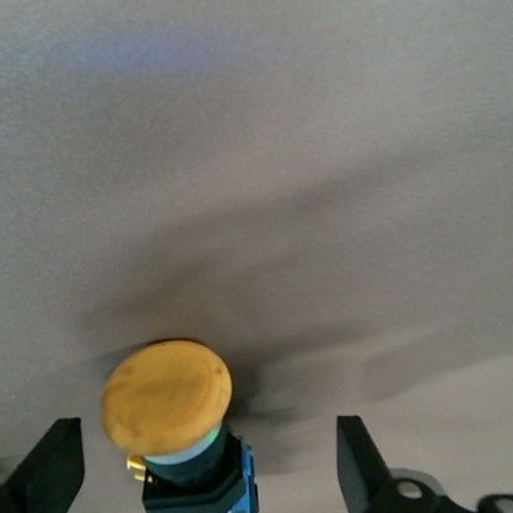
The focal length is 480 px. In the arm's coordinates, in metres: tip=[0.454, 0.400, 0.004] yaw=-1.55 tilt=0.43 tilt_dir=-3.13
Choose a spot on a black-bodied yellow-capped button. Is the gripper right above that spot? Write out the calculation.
Black-bodied yellow-capped button: pixel (169, 401)
Going straight down, the gripper lands at: (209, 428)
Error right in the image ≈ -0.009 m
Error up in the image ≈ 0.032 m
Image right, in the arm's axes = (cos(yaw), sin(yaw)) = (cos(-1.55), sin(-1.55)) = (0.021, -1.000)
Image up, in the arm's axes = (-sin(yaw), cos(yaw)) = (1.000, 0.021)
Move = error right * image right + error up * image up = -0.009 * (0.021, -1.000) + 0.032 * (1.000, 0.021) = (0.032, 0.010) m
Target = tip + move = (0.454, 0.400) + (0.032, 0.010) = (0.486, 0.410) m
Length of the move = sqrt(0.032^2 + 0.010^2) = 0.034 m
Lined up (within 0.02 m)? 0.034 >= 0.02, so no
